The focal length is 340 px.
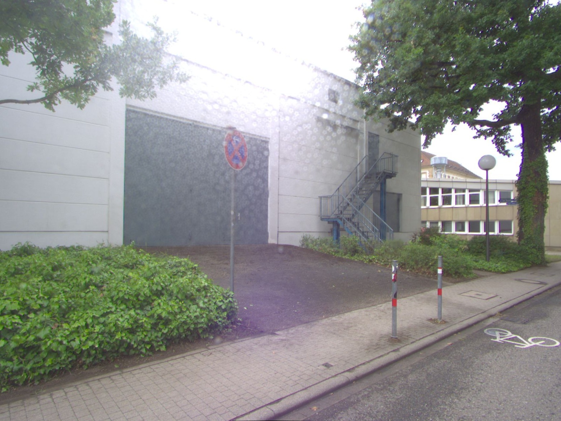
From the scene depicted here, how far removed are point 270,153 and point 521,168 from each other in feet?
33.9

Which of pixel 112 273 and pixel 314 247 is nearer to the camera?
pixel 112 273

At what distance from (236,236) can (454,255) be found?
7.43 metres

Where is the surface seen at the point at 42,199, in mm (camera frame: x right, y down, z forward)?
(-6344, -281, 8999)

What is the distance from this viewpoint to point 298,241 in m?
15.5

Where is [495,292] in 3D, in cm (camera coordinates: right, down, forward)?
(515, 188, 838)

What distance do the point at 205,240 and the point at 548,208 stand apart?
43.7 feet

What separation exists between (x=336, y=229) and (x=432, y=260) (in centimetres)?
592

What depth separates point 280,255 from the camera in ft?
36.5

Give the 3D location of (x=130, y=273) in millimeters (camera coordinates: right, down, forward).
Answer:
(-2224, 901, 5008)

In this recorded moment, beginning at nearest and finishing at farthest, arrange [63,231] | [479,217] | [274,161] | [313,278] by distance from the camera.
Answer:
1. [313,278]
2. [63,231]
3. [274,161]
4. [479,217]

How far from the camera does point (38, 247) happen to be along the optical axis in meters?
7.80

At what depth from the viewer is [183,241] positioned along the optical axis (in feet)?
38.6

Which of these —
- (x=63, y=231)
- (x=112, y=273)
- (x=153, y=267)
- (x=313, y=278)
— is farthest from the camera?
(x=63, y=231)

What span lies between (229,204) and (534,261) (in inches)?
467

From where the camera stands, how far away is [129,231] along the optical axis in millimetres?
10495

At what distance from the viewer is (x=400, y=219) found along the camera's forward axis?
69.9 feet

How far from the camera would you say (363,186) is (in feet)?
59.4

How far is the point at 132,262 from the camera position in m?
5.97

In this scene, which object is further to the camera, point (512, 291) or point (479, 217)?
point (479, 217)

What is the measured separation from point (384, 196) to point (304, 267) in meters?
10.5

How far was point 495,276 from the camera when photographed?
1085 centimetres

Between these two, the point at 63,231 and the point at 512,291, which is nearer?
the point at 512,291
